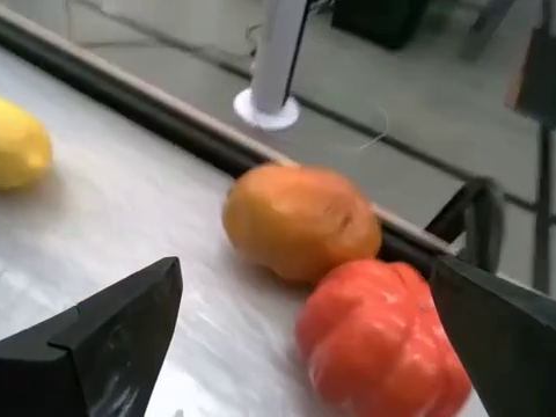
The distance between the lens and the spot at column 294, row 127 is 166.0 cm.
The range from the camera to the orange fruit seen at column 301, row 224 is 19.7 cm.
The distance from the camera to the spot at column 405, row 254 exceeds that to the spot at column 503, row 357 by 17.8 cm.
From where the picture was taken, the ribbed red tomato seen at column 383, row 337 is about 15.7 cm away.
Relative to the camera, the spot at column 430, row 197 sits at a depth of 151.7 cm.
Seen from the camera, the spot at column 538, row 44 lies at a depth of 272.2 cm.
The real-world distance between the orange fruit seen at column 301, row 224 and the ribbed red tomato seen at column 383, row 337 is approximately 6.8 cm.
